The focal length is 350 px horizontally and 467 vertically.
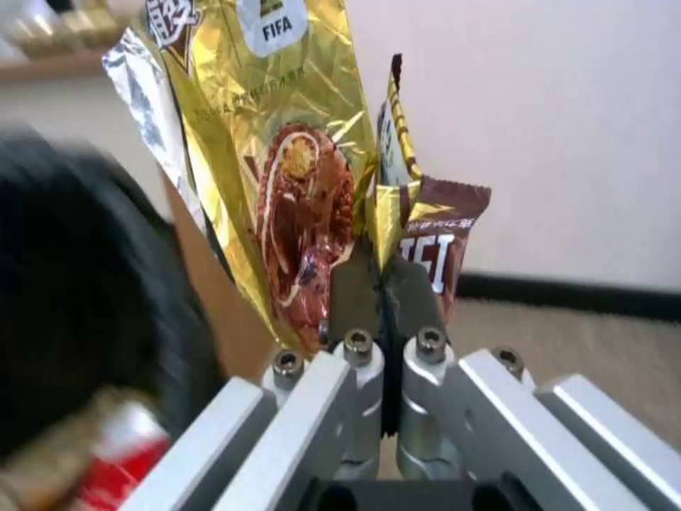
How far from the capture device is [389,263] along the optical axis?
12.7 cm

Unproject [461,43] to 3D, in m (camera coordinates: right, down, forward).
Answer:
(0.201, -0.265, 0.571)

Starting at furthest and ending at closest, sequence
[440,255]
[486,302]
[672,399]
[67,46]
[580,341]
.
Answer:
[486,302] > [580,341] > [672,399] > [67,46] > [440,255]

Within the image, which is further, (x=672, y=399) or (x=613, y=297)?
(x=613, y=297)

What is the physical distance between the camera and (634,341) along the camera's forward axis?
0.598 m

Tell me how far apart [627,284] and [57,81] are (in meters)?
0.916

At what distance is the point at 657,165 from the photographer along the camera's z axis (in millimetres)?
544

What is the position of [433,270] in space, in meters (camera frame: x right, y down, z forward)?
(0.038, 0.004, 0.143)

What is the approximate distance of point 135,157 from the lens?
434mm

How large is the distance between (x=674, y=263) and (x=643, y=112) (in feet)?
0.705

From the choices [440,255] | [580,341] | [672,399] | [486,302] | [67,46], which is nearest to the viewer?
[440,255]

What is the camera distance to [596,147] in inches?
22.14

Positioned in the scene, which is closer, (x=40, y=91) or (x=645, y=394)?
(x=40, y=91)

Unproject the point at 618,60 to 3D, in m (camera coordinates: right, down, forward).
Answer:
(0.416, -0.220, 0.513)

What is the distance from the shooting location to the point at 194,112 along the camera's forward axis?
13.9cm

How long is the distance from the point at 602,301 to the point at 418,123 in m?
0.428

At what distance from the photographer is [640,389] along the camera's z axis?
0.532m

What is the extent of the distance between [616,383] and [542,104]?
35.6 cm

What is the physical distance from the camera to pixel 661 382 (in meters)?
0.538

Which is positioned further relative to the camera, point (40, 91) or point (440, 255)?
point (40, 91)

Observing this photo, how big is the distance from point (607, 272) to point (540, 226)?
0.134 metres

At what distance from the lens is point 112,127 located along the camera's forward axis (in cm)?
42.6

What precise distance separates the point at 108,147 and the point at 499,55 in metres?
0.586
